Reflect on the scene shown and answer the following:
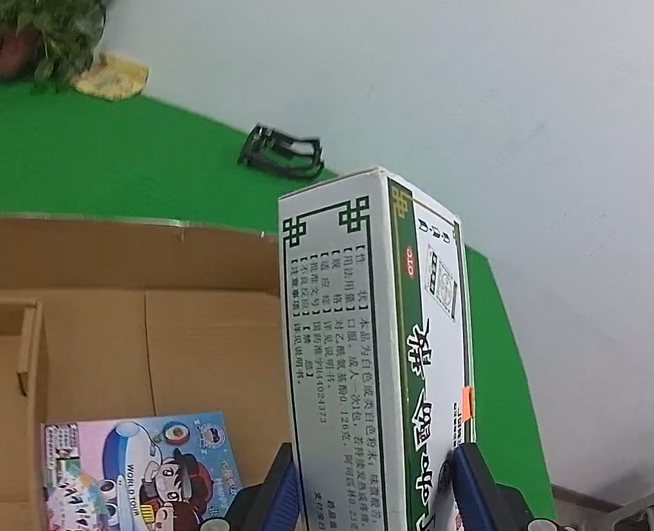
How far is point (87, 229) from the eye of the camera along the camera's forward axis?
289 mm

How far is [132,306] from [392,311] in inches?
12.12

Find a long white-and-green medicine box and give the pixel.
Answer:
[374, 353]

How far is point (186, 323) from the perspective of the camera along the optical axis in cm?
34.3

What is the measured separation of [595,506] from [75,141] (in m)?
2.370

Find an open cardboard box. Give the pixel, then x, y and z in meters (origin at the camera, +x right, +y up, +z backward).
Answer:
[91, 263], at (-0.210, 0.012, -0.309)

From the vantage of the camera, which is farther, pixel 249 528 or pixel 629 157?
pixel 629 157

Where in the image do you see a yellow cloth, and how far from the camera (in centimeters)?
(114, 74), 77.0 centimeters

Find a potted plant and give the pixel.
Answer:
[33, 19]

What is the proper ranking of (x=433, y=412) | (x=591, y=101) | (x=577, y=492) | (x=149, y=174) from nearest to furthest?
(x=433, y=412)
(x=149, y=174)
(x=591, y=101)
(x=577, y=492)

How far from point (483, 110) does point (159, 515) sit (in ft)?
2.684

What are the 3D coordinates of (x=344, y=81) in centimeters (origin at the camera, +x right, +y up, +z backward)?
(2.3, 37.9, -74.5)

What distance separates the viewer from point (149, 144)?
61.8 centimetres

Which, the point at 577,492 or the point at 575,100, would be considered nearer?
the point at 575,100

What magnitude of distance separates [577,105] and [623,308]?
580 mm

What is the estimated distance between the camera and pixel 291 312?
0.358 feet

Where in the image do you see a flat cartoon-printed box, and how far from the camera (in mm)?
[143,482], 188 mm

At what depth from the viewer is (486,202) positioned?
2.677 feet

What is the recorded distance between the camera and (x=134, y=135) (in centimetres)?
62.8

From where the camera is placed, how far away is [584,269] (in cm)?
83.6

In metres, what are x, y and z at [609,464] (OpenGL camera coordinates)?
(1.191, -0.791, -1.191)

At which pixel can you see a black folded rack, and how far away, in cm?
(284,151), 74.1 cm

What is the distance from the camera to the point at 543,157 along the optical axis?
73.5 centimetres
